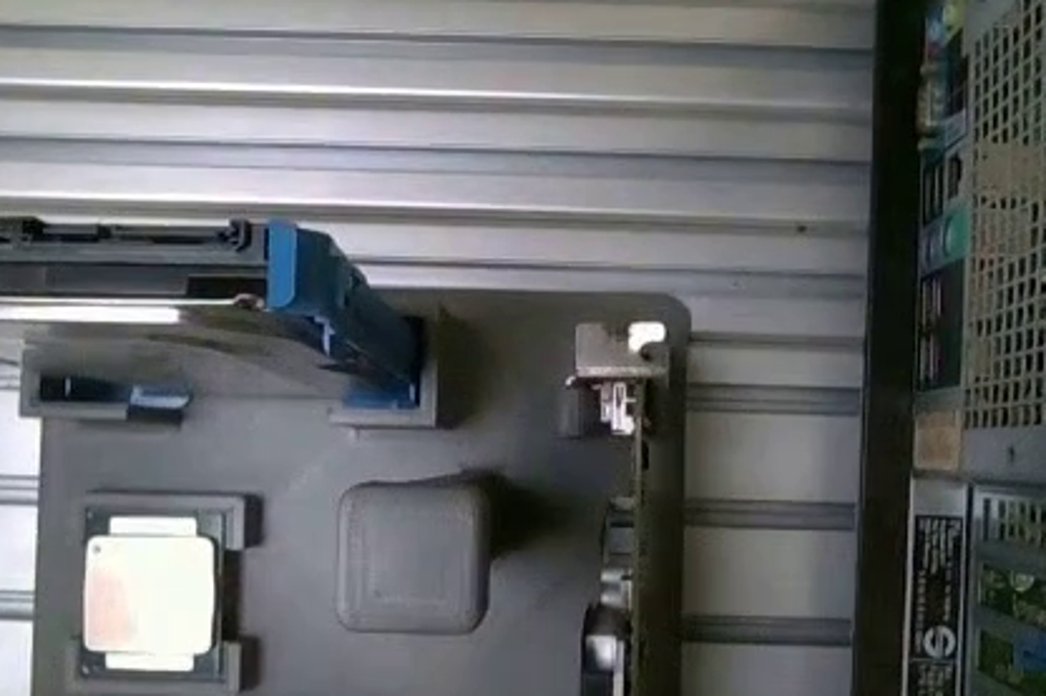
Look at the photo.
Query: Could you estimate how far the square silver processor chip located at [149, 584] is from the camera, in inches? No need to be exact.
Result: 12 inches or so.
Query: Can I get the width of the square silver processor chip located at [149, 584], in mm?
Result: Maybe 42 millimetres.
